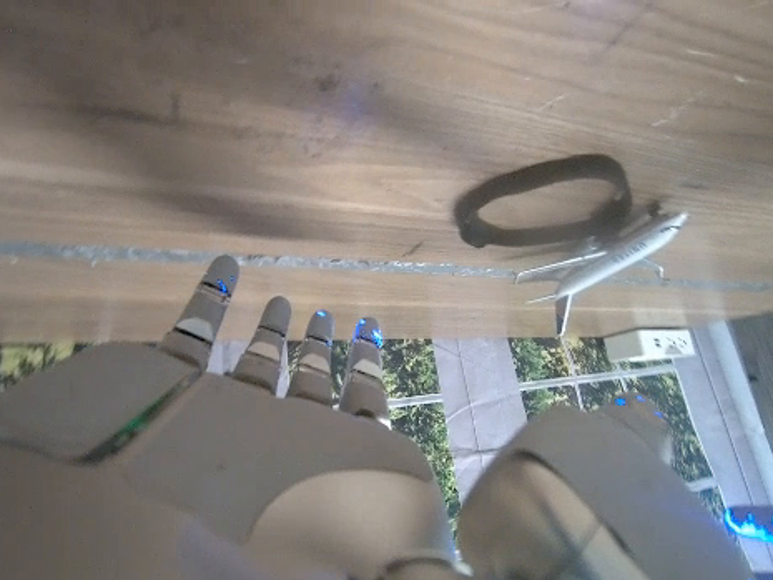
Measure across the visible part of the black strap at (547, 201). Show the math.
Actual size ≈ 9.9 cm
Edges: (455, 215), (628, 190)
Size in the image = √((628 - 455)² + (215 - 190)²) = 175 px
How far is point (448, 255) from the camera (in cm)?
28.0
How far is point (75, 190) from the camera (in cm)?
17.2
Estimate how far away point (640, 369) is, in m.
0.719
